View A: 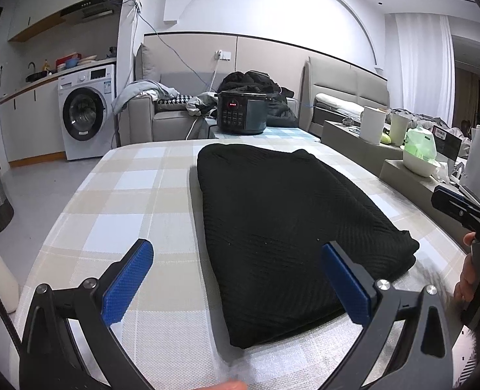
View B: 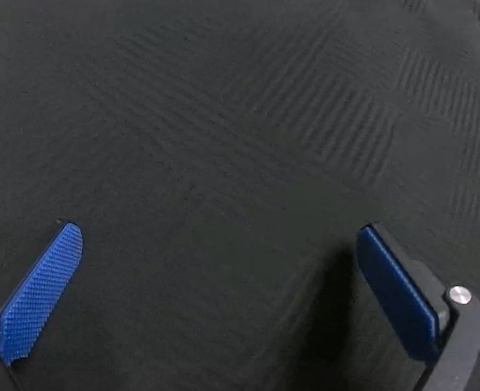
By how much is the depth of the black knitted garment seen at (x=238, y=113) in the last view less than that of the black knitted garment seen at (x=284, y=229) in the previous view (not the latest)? 0.11 m.
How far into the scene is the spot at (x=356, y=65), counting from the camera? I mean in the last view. 0.16 m.
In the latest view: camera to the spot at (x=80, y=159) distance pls 0.13 m.
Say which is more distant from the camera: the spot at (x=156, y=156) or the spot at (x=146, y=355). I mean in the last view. The spot at (x=156, y=156).
